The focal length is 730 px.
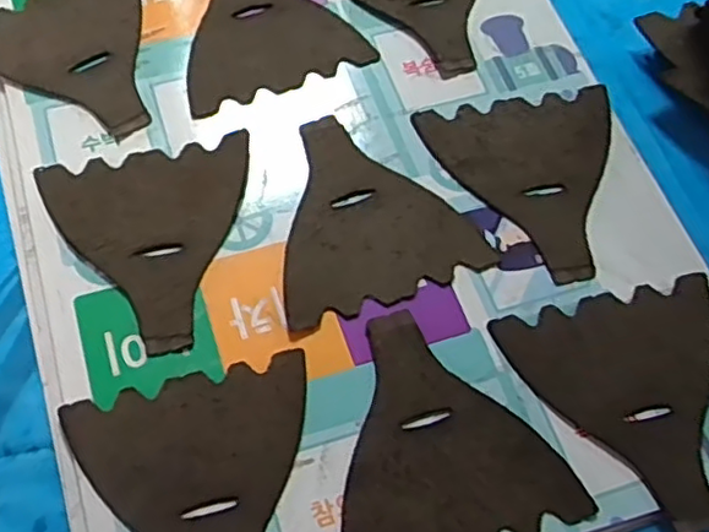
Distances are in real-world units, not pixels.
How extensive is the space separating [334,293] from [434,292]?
0.194 feet

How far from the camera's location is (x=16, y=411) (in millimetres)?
383

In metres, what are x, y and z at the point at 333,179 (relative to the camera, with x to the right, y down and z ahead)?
(-0.014, -0.054, 0.457)

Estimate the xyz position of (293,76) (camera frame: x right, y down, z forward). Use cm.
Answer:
(-4.2, -12.8, 48.8)

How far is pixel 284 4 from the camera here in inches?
20.01

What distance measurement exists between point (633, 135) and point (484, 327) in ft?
0.601

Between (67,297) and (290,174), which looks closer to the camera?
(67,297)

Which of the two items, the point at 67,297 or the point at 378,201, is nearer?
the point at 67,297

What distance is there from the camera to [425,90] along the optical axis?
19.57 inches

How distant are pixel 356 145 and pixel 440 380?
0.526 feet

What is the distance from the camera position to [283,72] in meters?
0.489

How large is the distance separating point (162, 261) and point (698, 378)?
1.037 ft

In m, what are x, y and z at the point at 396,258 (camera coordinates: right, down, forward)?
(0.024, -0.005, 0.441)

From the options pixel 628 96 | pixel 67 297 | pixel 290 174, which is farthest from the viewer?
pixel 628 96

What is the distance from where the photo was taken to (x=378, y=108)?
0.484 metres

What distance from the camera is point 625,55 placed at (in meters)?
0.538

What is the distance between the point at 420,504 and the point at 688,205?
268 mm

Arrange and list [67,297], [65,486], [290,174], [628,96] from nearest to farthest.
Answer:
[65,486]
[67,297]
[290,174]
[628,96]

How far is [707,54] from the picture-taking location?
1.640 ft

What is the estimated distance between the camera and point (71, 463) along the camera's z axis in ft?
1.210

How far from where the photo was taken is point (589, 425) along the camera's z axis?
41.1 centimetres

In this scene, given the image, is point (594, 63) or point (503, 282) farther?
point (594, 63)

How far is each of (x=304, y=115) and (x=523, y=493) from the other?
26.3cm
